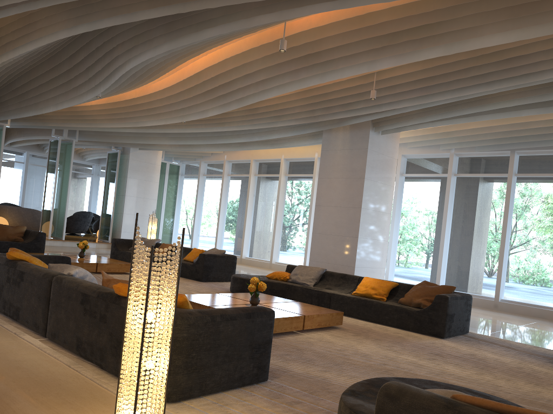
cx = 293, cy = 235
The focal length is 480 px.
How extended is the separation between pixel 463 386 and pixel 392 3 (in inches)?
167

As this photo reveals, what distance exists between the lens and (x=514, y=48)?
20.2ft

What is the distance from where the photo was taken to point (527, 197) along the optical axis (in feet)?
34.1

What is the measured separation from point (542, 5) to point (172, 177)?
15198 mm

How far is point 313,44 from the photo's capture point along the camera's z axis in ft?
22.1

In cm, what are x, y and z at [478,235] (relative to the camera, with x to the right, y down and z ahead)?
(427, 3, 1102)

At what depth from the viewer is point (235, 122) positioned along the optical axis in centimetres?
1133

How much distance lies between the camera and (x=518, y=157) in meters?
10.6

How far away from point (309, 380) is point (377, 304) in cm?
325

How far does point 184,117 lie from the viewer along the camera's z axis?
36.3 ft

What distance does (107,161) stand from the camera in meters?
17.0

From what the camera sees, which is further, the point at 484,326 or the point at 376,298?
the point at 484,326

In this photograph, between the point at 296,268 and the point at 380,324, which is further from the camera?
the point at 296,268

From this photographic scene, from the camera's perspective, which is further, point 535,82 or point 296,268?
point 296,268

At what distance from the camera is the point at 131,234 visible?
655 inches

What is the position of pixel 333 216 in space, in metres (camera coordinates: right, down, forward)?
(0.88, -0.40, 10.47)

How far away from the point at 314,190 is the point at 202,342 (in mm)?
11162

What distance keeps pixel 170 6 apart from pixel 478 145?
7.66m

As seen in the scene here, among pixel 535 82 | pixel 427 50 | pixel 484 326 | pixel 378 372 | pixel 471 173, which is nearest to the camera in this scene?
pixel 378 372

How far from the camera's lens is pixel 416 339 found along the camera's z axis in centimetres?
604

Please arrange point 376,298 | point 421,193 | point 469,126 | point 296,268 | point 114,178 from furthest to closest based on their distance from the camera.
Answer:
point 114,178 → point 421,193 → point 469,126 → point 296,268 → point 376,298

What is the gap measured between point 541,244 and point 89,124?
1170cm

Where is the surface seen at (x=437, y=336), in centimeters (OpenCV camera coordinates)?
(190, 134, 631)
